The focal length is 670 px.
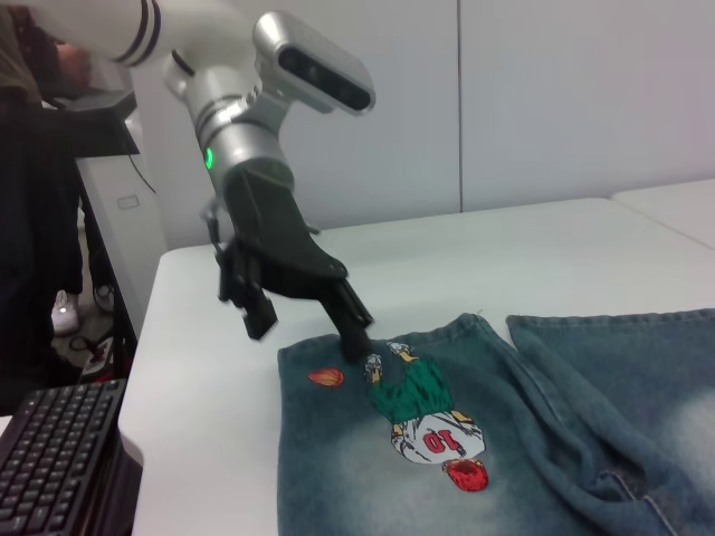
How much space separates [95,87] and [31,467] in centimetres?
142.8

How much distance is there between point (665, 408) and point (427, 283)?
0.275m

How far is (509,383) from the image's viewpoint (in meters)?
0.503

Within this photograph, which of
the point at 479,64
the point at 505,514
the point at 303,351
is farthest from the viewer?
the point at 479,64

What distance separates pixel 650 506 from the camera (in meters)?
0.365

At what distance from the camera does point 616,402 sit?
0.476 m

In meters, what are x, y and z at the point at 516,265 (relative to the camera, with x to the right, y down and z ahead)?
(0.160, -0.005, 0.714)

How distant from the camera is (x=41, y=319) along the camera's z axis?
1825mm

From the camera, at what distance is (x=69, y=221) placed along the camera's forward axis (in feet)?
5.832

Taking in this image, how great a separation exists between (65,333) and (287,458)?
1.928 m

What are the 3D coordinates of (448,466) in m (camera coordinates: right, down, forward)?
(0.053, 0.124, 0.429)

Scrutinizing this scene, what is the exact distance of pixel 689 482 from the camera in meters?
0.376

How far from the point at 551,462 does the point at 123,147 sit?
146.4cm

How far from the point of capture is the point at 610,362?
0.523 meters

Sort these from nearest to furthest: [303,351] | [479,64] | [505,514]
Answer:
[505,514], [303,351], [479,64]

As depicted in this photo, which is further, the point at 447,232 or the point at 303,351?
the point at 447,232

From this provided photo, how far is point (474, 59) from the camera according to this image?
2.651ft

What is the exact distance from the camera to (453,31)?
790 millimetres

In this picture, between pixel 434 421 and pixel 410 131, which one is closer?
pixel 434 421

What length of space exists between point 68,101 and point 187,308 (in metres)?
1.255

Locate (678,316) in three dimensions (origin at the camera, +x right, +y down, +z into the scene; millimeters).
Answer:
(265, 40, 577)

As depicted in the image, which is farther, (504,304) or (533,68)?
(533,68)

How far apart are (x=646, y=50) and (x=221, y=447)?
691 millimetres
